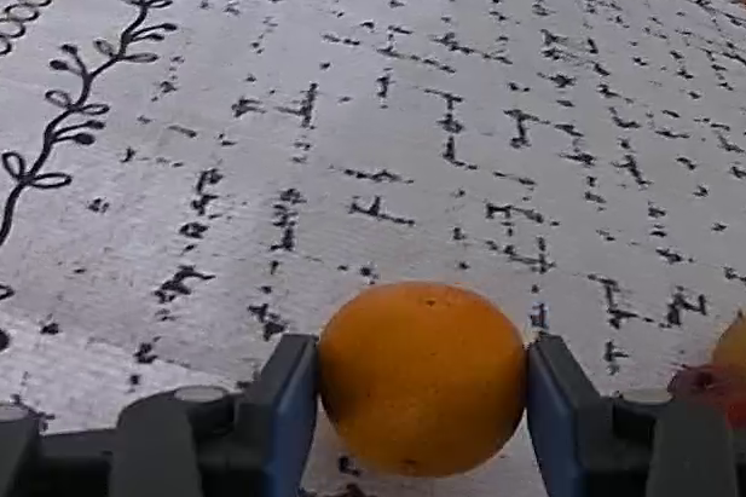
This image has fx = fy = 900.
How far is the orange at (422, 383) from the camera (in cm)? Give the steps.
Real span ≈ 3.1 cm
Edge pixels: (422, 284), (422, 475)
Span in pixels = 475 - 284 = 191 px
Distance from the camera = focal length × real span / span in pixels = 900 × 3.1 / 191 = 14.6 cm
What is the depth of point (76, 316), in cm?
17.4
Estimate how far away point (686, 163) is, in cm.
31.6
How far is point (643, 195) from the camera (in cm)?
28.5
